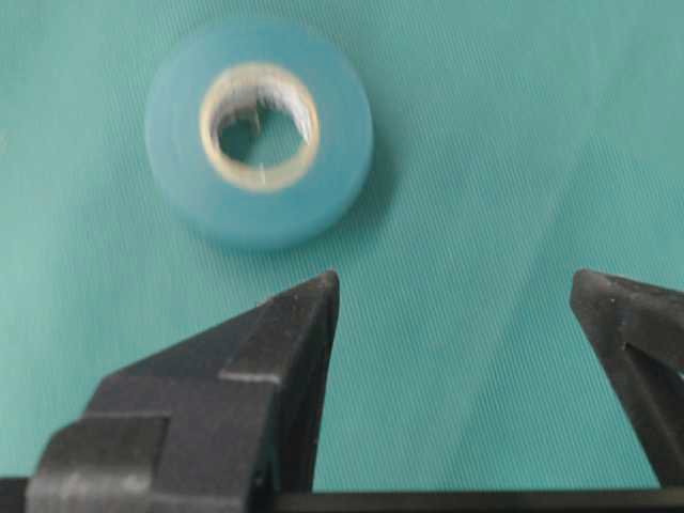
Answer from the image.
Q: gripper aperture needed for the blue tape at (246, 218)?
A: 7 centimeters
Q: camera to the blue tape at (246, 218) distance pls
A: 21 centimeters
